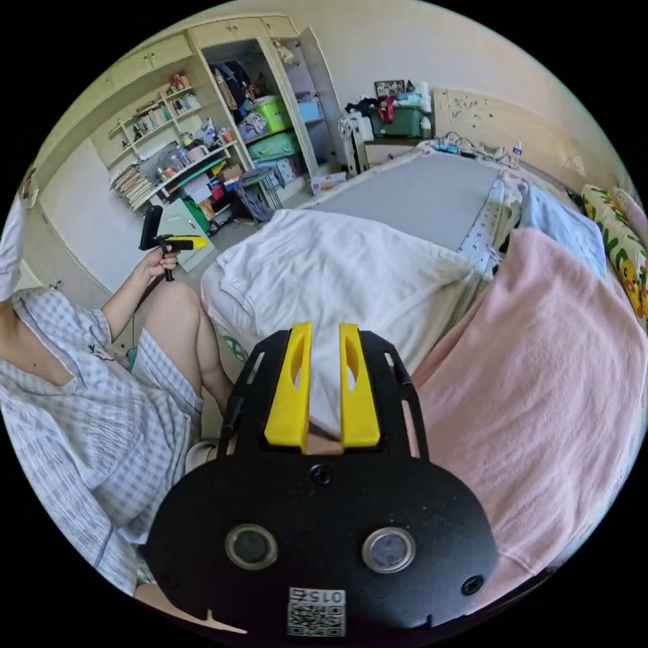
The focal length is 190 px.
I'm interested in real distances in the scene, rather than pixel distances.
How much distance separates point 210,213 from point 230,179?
61.1 centimetres

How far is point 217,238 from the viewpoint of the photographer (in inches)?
103.35

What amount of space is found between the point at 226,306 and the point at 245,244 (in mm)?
321

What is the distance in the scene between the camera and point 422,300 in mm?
399

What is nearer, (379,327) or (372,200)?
(379,327)

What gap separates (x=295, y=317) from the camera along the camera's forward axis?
1.453 feet

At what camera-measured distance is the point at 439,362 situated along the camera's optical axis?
1.013ft

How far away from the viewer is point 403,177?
2.713 feet

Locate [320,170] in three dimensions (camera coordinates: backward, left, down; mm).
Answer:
(-2738, 103, -2838)

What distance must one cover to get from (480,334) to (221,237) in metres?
3.376

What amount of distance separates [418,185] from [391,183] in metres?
0.144

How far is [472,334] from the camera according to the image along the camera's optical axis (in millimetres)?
276

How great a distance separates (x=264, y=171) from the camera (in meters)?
1.748

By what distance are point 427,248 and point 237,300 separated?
59.2cm

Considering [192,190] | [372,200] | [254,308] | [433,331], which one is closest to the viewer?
[433,331]

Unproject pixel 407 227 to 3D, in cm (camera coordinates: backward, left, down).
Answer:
(-54.0, -26.7, -32.8)

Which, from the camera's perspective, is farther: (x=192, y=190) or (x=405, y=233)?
(x=192, y=190)

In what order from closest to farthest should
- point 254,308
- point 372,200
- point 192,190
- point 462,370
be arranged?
point 462,370
point 254,308
point 372,200
point 192,190

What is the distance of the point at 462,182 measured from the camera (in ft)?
2.344

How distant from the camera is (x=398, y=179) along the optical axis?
81.7 centimetres

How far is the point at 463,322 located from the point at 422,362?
0.366 ft

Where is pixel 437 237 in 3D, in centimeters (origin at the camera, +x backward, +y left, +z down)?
(-49.2, -34.5, -28.1)

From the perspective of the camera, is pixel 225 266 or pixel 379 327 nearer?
pixel 379 327
